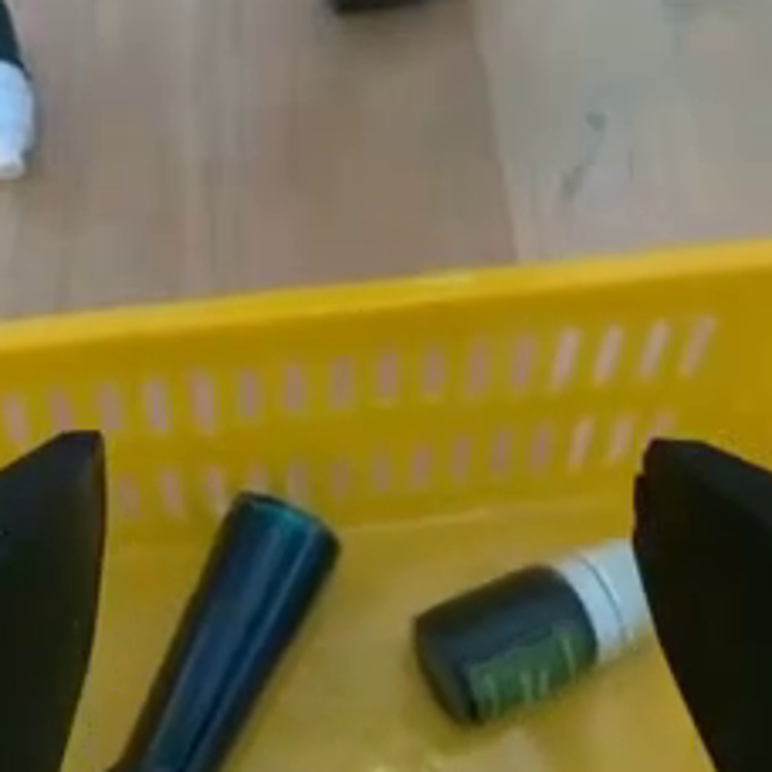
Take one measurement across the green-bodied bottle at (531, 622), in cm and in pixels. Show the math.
Real size ≈ 1.9 cm
Edge pixels: (512, 572), (558, 692)
Apparent size = sqrt((558 - 512)^2 + (692 - 572)^2) = 129 px
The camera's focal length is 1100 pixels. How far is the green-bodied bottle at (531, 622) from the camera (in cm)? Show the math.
Depth = focal length * real size / apparent size = 1100 * 1.9 / 129 = 16.2 cm
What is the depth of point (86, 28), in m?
0.267
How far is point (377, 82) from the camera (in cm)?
25.5
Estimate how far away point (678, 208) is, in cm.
23.3
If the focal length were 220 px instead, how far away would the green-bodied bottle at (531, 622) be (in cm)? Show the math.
Depth = focal length * real size / apparent size = 220 * 1.9 / 129 = 3.2 cm
